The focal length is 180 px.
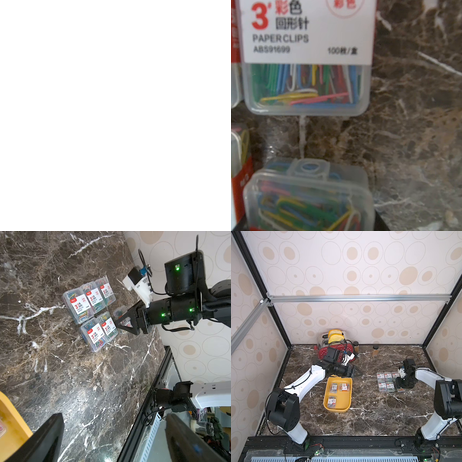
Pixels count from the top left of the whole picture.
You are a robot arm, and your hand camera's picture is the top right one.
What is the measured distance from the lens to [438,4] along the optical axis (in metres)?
0.090

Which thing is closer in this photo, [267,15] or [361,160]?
[267,15]

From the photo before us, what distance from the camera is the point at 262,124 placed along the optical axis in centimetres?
9.4

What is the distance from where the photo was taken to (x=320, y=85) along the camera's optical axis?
0.072m

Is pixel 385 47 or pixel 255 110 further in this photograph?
pixel 385 47

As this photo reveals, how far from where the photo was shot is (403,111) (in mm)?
102

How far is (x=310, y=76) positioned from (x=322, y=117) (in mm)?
32

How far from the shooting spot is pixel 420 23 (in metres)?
0.091

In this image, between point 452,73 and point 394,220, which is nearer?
point 452,73

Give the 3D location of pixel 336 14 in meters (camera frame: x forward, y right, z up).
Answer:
(0.063, -0.004, 0.033)

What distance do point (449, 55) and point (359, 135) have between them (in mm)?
55

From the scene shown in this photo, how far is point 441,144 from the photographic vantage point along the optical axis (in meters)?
0.109

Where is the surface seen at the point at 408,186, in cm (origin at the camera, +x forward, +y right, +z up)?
(11.4, 3.4, -3.8)

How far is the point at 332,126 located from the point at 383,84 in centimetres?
3.3

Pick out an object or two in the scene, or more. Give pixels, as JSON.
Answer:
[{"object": "sixth case", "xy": [311, 194]}]

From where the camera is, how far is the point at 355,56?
6.8 centimetres

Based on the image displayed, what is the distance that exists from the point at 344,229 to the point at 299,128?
51 mm

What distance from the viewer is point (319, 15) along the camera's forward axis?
6.2cm
